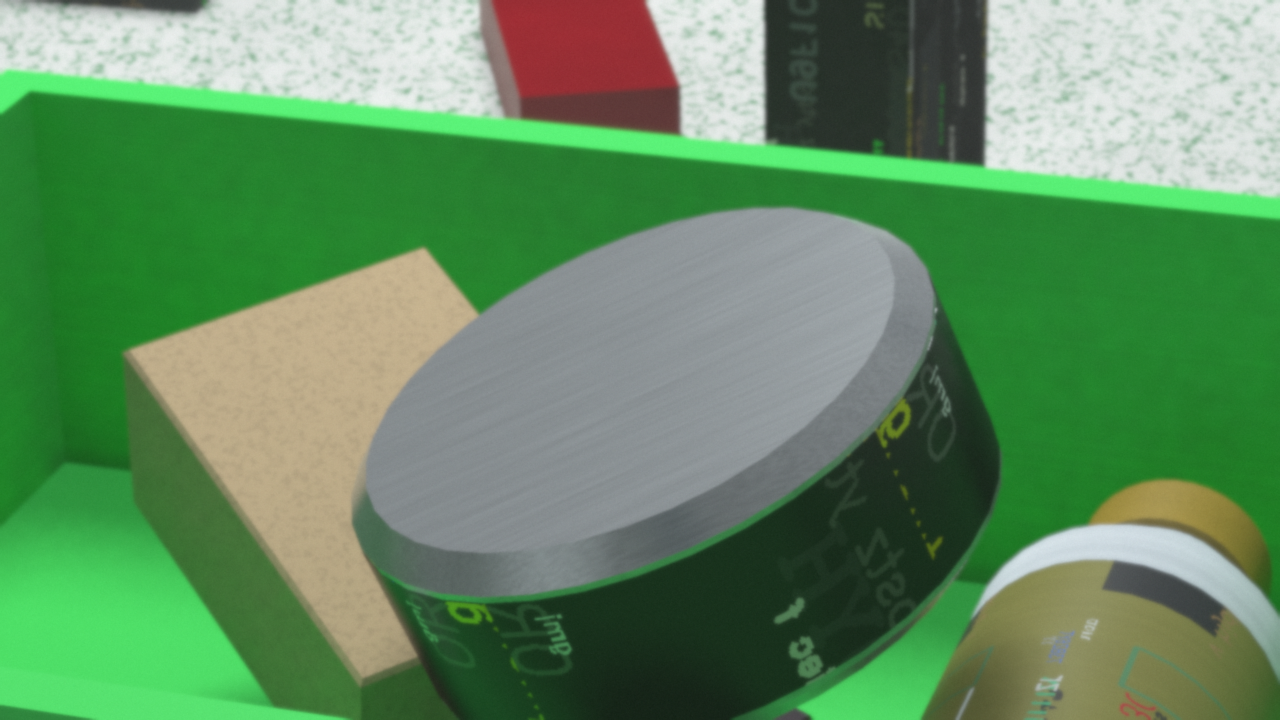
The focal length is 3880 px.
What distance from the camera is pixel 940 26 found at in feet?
2.450

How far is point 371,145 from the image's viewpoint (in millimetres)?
653

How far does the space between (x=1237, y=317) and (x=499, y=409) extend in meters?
0.146

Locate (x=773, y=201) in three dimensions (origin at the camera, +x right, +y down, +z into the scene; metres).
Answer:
(0.022, -0.026, 0.634)

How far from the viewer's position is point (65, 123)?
0.670 metres

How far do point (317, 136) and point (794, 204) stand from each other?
8.4 centimetres

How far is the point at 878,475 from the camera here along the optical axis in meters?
0.496

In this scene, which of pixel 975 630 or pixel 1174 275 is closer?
pixel 975 630

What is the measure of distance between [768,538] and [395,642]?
0.082m

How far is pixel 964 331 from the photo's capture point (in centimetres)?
63.3

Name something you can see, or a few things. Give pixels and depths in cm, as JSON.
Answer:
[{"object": "can", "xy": [681, 475], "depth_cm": 49.4}]

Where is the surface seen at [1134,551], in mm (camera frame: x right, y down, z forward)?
(71, 27, 557)

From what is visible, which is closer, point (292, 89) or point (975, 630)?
point (975, 630)

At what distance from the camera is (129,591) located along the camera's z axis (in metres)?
0.656

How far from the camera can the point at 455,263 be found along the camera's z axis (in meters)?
0.658

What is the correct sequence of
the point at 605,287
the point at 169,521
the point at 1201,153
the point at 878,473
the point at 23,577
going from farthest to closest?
the point at 1201,153
the point at 23,577
the point at 169,521
the point at 605,287
the point at 878,473

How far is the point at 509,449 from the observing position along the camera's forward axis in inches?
20.36

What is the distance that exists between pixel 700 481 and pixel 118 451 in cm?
22.9
